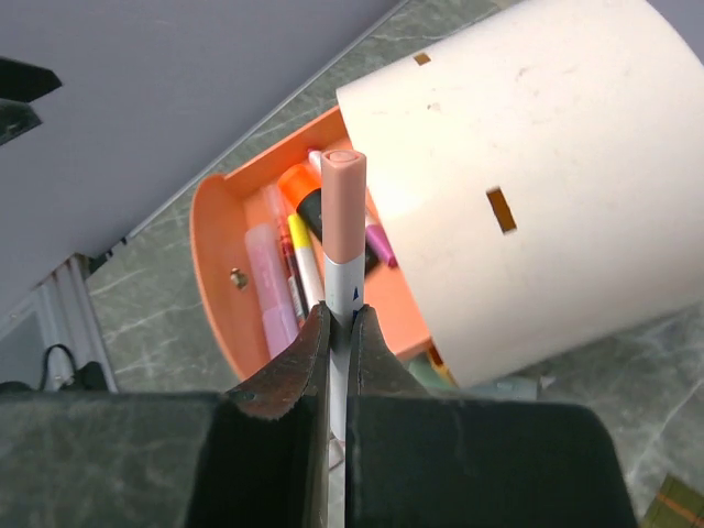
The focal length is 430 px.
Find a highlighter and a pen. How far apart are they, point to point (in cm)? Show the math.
Highlighter: at (299, 184), depth ≈ 32.4 cm
Pen: at (343, 165), depth ≈ 11.0 cm
Gap across the image ≈ 5.3 cm
Depth gap = 32.4 − 11.0 = 21.4 cm
Total distance = √(gap across the image² + depth gap²) = √(5.3² + 21.4²) = 22.0 cm
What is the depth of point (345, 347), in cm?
10.4
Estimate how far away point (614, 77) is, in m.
0.203
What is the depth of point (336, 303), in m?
0.134
